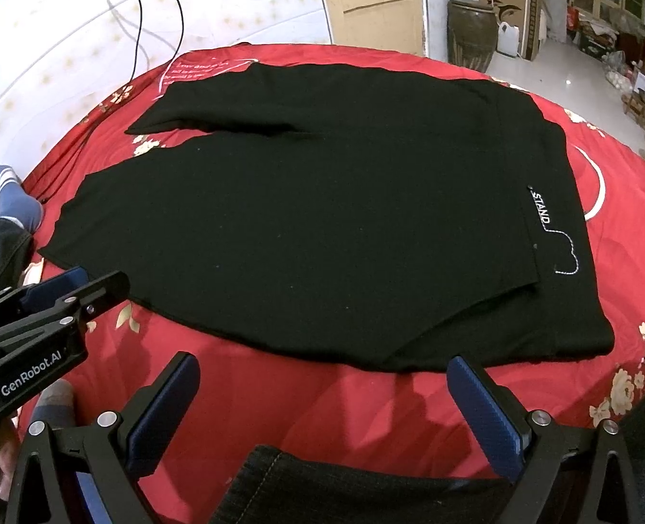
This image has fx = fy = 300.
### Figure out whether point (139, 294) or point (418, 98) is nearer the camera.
point (139, 294)

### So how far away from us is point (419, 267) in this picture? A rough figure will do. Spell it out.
one hundred sixty-five millimetres

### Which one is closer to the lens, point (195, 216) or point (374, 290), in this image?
point (374, 290)

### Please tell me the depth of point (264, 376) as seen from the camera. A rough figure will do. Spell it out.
one hundred sixty millimetres

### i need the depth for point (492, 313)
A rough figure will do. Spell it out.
one hundred forty-two millimetres

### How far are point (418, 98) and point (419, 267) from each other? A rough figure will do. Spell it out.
two hundred eight millimetres

